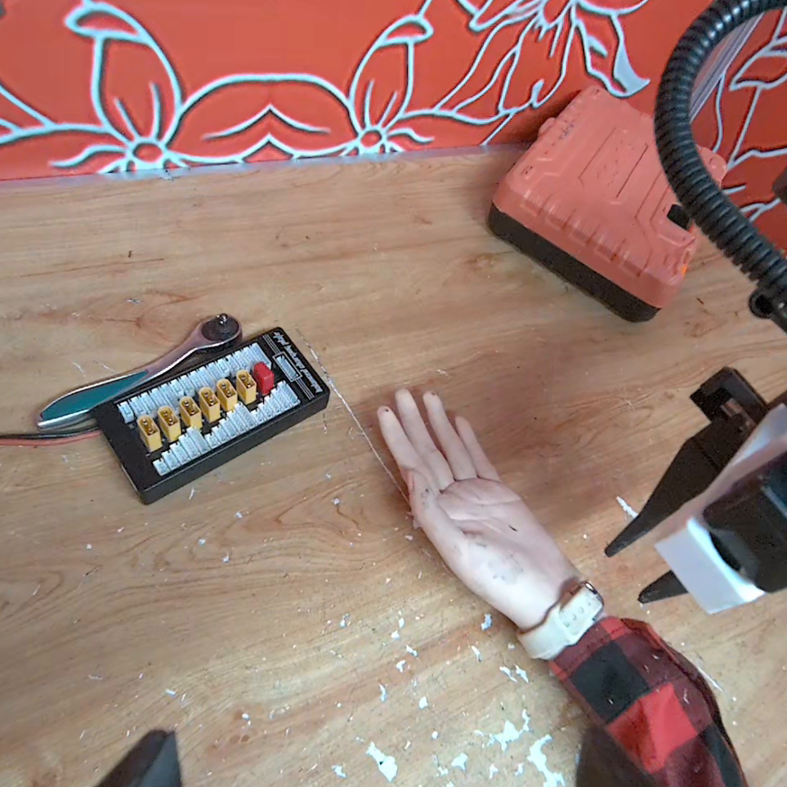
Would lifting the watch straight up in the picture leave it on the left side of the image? No.
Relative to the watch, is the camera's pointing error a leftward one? Yes.
